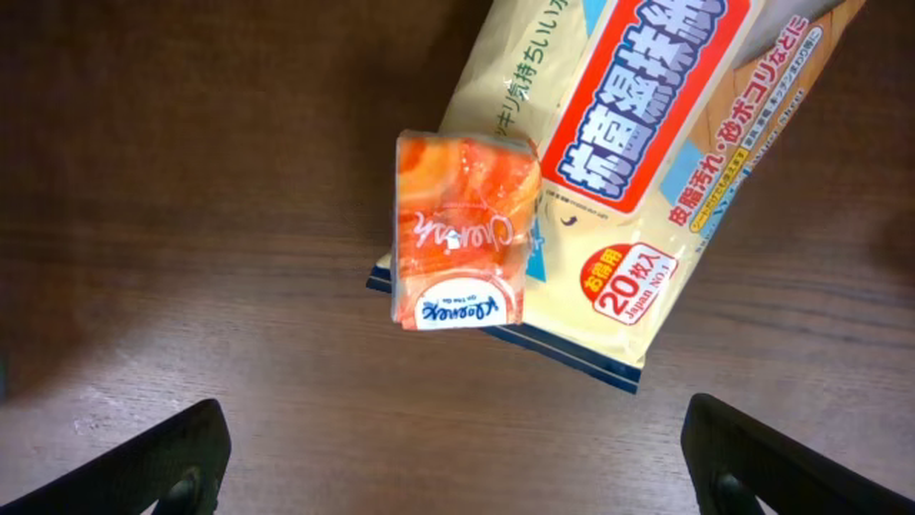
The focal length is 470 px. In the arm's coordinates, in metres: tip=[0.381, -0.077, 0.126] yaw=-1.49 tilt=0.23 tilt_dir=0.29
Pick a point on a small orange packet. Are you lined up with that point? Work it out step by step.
Small orange packet: pixel (465, 228)
Where the gripper would land: (467, 295)
Gap right in the picture ≈ -0.001 m
Gap up in the picture ≈ 0.026 m
Picture right, in the arm's axes = (cos(yaw), sin(yaw)) = (cos(-1.49), sin(-1.49)) = (0.081, -0.997)
Picture up, in the arm's axes = (-sin(yaw), cos(yaw)) = (0.997, 0.081)
Move = gap right × picture right + gap up × picture up = -0.001 × (0.081, -0.997) + 0.026 × (0.997, 0.081) = (0.026, 0.003) m
New position = tip + move = (0.381, -0.077) + (0.026, 0.003) = (0.407, -0.074) m
Distance to move = √(0.026² + 0.003²) = 0.026 m
Lined up (within 0.02 m)? 0.026 ≥ 0.02, so no
